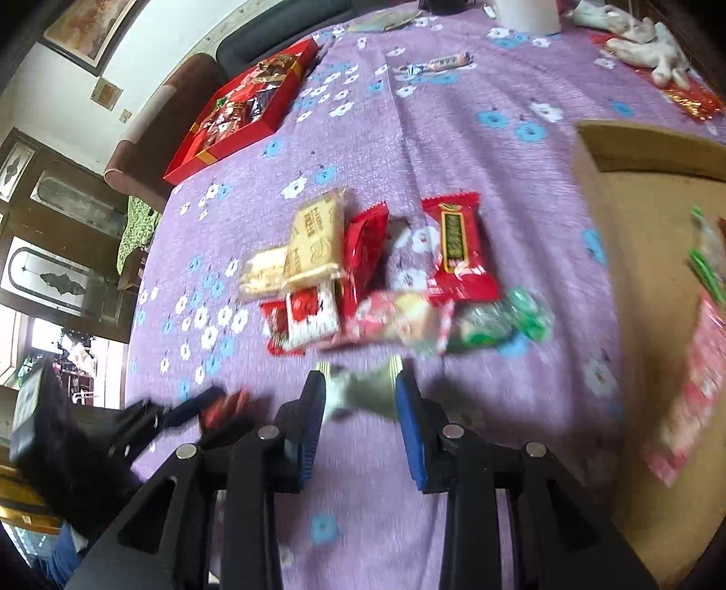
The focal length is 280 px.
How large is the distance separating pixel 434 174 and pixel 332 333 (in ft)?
0.398

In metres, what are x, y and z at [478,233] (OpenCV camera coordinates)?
(0.059, -0.036, 0.130)

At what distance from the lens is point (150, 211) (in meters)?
1.529

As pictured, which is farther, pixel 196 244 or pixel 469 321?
pixel 196 244

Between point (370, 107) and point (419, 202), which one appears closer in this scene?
point (419, 202)

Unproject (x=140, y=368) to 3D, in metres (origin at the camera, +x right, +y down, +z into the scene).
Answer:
(-0.307, 0.089, 0.290)

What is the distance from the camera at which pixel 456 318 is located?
0.126 m

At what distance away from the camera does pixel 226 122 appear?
1.030 ft

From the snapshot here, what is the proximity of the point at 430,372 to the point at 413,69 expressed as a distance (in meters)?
0.284

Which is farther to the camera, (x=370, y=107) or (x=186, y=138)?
(x=186, y=138)

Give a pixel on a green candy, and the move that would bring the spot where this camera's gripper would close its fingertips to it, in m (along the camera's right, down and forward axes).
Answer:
(499, 322), offset (0.062, -0.029, -0.013)

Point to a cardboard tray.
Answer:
(635,237)

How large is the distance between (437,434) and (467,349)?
67 millimetres

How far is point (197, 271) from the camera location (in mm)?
272

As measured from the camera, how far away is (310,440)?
0.082 metres

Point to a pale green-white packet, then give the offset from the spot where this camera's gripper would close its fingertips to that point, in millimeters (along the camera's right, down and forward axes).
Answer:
[363,393], offset (0, 14, 25)

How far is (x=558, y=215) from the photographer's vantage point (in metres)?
0.125

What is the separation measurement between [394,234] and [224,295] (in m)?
0.164

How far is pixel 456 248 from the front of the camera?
0.129 metres

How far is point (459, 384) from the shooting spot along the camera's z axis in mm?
132
